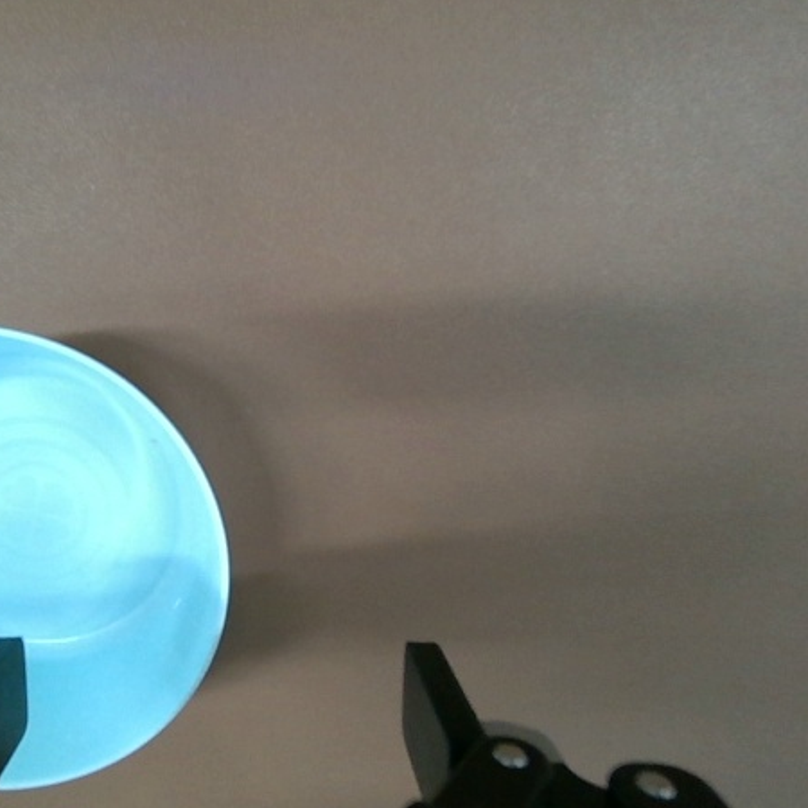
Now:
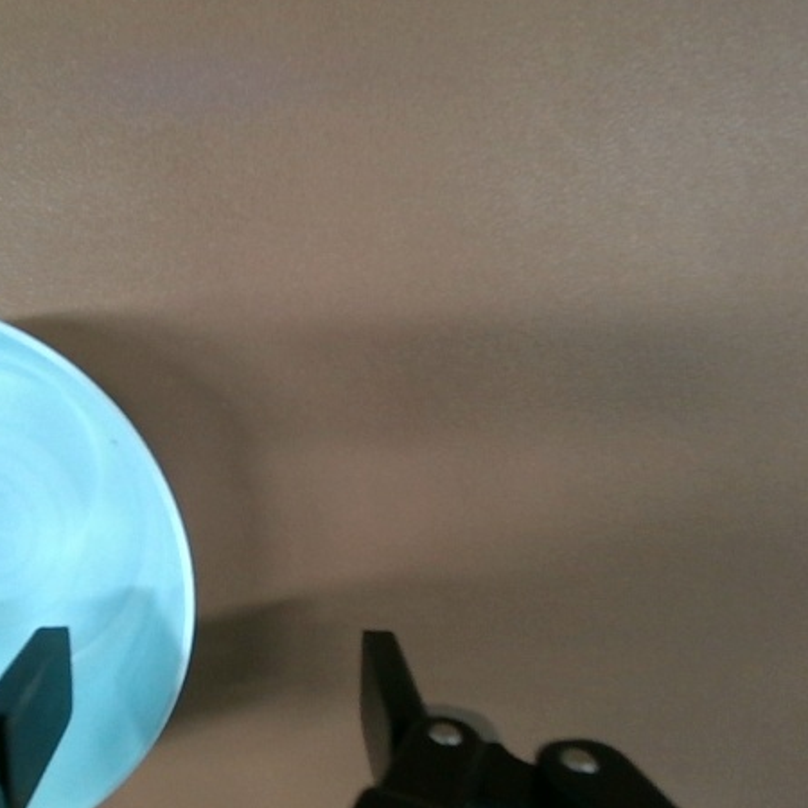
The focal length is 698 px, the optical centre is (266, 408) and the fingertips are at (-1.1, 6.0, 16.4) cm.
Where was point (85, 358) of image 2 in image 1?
[127, 365]
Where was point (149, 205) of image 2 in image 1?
[174, 215]
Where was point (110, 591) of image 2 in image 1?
[150, 563]
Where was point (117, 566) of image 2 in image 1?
[157, 542]
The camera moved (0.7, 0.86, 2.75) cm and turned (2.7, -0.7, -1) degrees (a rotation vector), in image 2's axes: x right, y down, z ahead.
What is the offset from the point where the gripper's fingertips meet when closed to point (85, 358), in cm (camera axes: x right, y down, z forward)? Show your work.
In image 1: (127, 365)
Lens distortion: small
With the camera's turn undone = (127, 365) rotated by (-2.7, 0.7, 1) degrees = (137, 396)
Disparity in x = 137 − 85 = 52 px
Pixels from centre = 137 − 266 = -129 px
Depth = (focal length × move right − pixels from centre × move ahead) ÷ disparity = (698 × 0.7 − (-129) × 2.75) ÷ 52 = (488.6 − (-354.75)) ÷ 52 = 843.35 ÷ 52 = 16.2 cm
Right of the camera = (x − centre x) × depth ÷ focal length = (85 − 266) × 16.2 ÷ 698 = -4.2 cm
Down from the camera = (y − centre y) × depth ÷ focal length = (358 − 408) × 16.2 ÷ 698 = -1.2 cm
Offset = (right, down, depth) − fingertips = (-4.2, -1.2, 16.2) − (-1.1, 6.0, 16.4) = (-3.1, -7.2, -0.2) cm
Would closing now pinch that exact spot? no
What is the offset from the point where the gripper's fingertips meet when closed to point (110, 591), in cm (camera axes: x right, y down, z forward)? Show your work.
In image 1: (150, 563)
Lens distortion: small
With the camera's turn undone = (150, 563) rotated by (-2.7, 0.7, 1) degrees = (154, 596)
Disparity in x = 154 − 110 = 44 px
Pixels from centre = 154 − 266 = -112 px
Depth = (focal length × move right − pixels from centre × move ahead) ÷ disparity = (698 × 0.7 − (-112) × 2.75) ÷ 44 = (488.6 − (-308)) ÷ 44 = 796.6 ÷ 44 = 18.1 cm
Right of the camera = (x − centre x) × depth ÷ focal length = (110 − 266) × 18.1 ÷ 698 = -4.0 cm
Down from the camera = (y − centre y) × depth ÷ focal length = (591 − 408) × 18.1 ÷ 698 = 4.7 cm
Offset = (right, down, depth) − fingertips = (-4.0, 4.7, 18.1) − (-1.1, 6.0, 16.4) = (-2.9, -1.3, 1.7) cm
Would closing now pinch that exact spot? no
